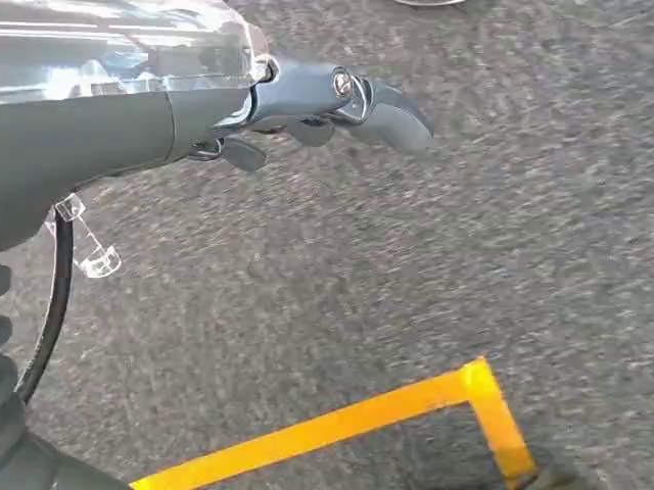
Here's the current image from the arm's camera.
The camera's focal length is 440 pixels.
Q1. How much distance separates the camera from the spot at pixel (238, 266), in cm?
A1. 52.0

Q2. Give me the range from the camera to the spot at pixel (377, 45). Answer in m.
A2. 0.517

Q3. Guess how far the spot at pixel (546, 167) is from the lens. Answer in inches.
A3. 17.6

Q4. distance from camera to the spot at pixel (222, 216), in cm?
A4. 53.7

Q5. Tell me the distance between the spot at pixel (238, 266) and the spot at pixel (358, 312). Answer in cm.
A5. 15.4

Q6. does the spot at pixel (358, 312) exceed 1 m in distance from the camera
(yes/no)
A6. no

